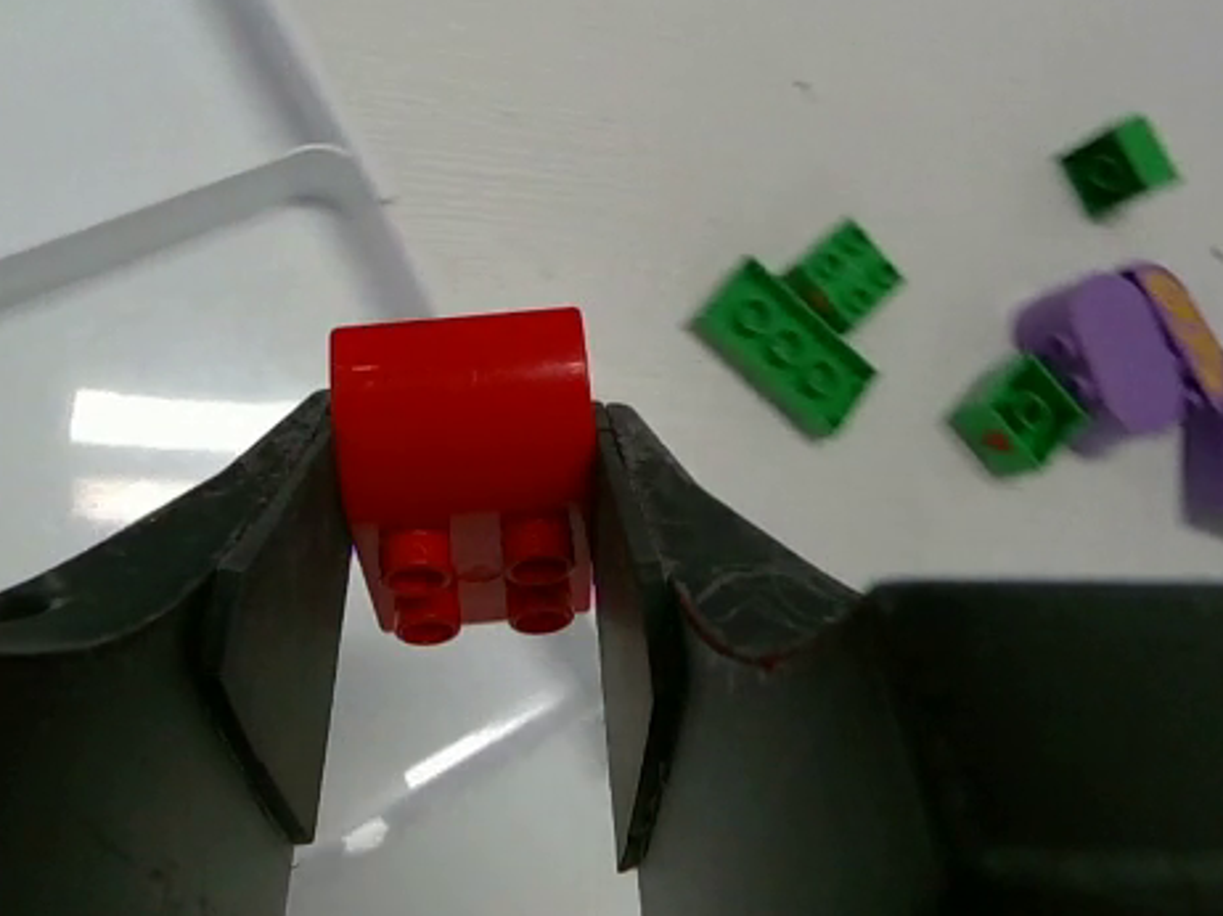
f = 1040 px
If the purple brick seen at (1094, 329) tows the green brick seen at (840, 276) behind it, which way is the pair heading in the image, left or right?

Right.

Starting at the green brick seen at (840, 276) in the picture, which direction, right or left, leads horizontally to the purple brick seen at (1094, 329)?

Right.

